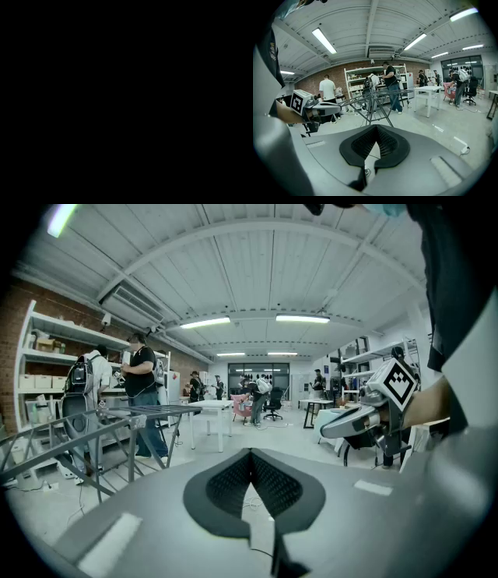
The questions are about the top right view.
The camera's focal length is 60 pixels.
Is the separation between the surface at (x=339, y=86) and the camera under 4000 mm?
Yes

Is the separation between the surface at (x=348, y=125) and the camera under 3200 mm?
Yes

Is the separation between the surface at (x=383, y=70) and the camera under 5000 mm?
Yes

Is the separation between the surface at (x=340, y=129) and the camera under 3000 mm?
Yes

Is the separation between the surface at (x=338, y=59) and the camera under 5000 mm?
Yes

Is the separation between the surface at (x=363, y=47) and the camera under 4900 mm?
Yes

